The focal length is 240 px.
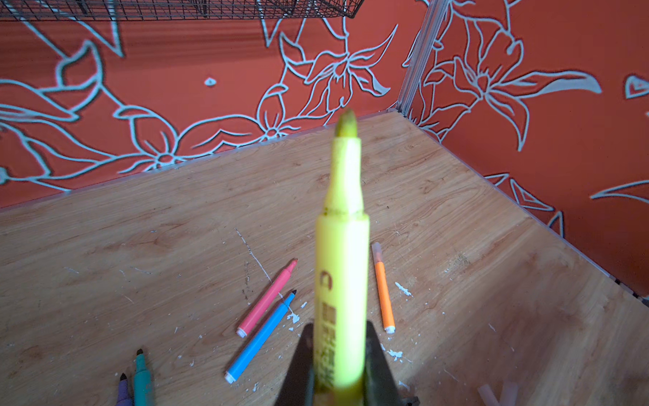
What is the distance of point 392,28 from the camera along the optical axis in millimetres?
603

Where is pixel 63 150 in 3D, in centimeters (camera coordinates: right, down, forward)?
(-43.2, -8.0, 41.6)

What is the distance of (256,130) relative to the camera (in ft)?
1.93

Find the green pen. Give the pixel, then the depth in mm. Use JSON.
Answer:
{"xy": [142, 386], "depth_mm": 275}

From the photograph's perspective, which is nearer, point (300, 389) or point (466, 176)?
point (300, 389)

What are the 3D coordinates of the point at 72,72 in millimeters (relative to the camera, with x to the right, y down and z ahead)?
(-367, -177, 363)

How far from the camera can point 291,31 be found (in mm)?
482

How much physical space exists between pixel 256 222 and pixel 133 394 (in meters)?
0.24

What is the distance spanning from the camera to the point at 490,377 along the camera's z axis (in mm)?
324

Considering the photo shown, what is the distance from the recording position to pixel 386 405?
0.201 ft

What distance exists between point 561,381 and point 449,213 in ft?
0.93

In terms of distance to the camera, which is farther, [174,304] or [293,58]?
[293,58]

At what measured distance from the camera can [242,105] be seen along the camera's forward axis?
52.9cm

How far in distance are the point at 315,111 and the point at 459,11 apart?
1.403 feet

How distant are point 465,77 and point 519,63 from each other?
12.1cm

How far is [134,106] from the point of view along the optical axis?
1.405 ft

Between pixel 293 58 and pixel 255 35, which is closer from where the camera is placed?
pixel 255 35

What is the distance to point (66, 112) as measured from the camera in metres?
0.39
